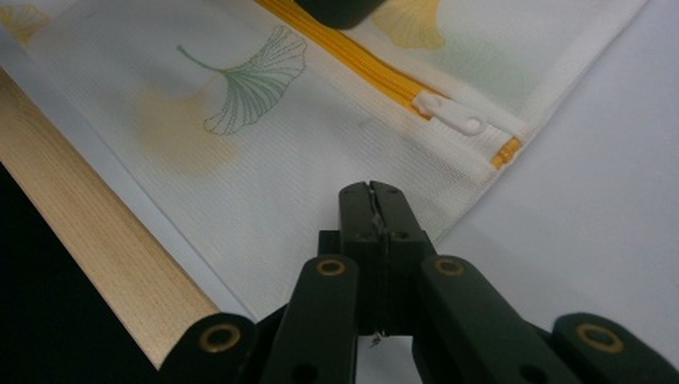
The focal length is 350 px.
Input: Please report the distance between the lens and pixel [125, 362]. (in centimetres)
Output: Roughly 13.5 cm.
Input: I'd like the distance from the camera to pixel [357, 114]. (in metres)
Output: Roughly 0.129 m.
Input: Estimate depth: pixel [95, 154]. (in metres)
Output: Roughly 0.144 m.
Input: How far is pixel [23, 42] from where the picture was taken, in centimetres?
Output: Roughly 17.1 cm.
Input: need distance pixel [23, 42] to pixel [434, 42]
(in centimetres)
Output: Roughly 19.7 cm.
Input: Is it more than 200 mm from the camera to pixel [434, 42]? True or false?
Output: False.
